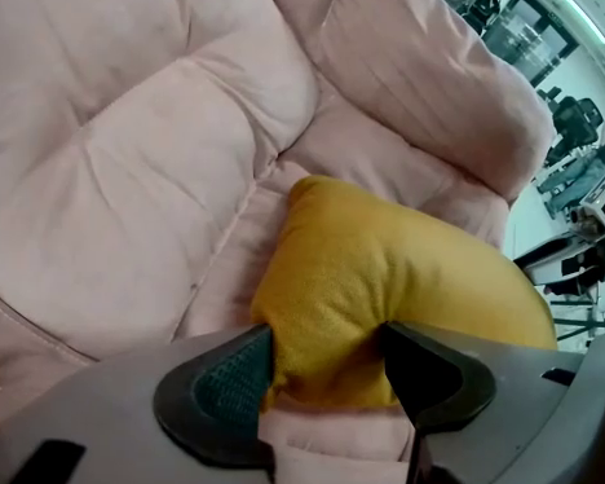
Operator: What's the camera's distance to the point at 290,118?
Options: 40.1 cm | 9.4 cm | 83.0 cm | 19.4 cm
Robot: 19.4 cm
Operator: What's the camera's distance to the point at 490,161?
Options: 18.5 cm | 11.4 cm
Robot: 18.5 cm
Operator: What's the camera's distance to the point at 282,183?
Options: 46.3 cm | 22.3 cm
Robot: 22.3 cm
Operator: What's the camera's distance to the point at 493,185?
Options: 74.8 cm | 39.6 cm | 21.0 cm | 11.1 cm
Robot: 21.0 cm
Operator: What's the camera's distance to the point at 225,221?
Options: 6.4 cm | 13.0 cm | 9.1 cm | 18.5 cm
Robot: 18.5 cm
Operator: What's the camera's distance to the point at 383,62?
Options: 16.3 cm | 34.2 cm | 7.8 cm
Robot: 16.3 cm
